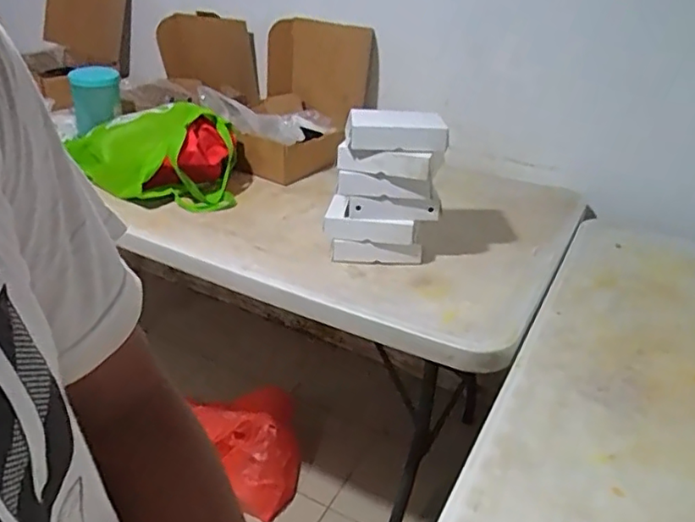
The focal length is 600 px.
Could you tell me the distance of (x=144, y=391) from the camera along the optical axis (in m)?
0.38

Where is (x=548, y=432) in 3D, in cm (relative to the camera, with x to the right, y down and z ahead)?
(26.4, 22.4, 77.3)

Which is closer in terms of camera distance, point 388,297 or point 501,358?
point 501,358

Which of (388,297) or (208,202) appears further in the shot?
(208,202)

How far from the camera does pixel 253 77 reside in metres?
1.71

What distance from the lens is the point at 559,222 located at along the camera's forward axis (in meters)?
1.24

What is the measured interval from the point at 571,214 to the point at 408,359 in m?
0.86

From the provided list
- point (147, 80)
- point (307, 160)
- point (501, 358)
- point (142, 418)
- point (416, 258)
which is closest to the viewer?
point (142, 418)

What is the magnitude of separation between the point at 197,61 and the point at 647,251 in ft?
4.28

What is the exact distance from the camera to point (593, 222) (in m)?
1.33

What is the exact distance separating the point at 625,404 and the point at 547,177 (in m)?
0.78

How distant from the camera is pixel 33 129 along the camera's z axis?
0.845 ft

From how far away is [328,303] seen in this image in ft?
3.27

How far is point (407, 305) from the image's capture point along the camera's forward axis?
101.2 cm

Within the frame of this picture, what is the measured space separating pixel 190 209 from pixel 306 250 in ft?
1.01

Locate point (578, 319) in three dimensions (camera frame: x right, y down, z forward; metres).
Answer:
(0.392, 0.098, 1.000)

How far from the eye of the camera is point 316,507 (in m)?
1.54

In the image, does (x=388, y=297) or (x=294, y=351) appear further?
(x=294, y=351)

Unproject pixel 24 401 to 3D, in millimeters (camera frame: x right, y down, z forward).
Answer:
(-110, 48, 206)

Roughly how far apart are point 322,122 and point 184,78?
0.43 metres

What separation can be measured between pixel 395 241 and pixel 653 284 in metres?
0.50

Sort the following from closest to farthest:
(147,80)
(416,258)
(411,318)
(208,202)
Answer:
(411,318)
(416,258)
(208,202)
(147,80)

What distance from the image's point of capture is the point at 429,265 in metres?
1.11
